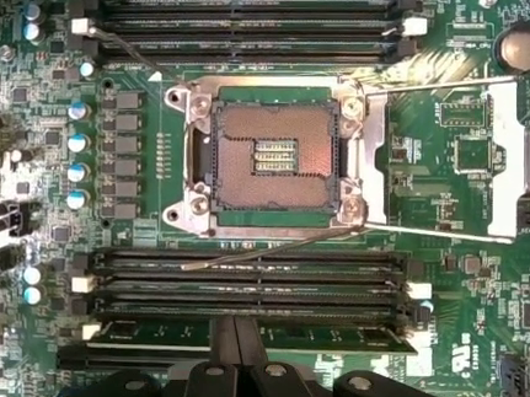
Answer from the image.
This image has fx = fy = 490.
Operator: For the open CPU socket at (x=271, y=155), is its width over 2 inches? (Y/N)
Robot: Y
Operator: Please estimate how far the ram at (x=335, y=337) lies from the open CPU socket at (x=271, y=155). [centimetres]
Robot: They're about 8.4 centimetres apart.
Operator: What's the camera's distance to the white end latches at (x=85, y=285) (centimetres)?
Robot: Estimated at 21.2 centimetres.
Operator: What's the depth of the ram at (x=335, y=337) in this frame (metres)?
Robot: Its depth is about 0.207 metres.
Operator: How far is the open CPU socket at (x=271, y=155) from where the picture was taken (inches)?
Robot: Its depth is about 9.0 inches.
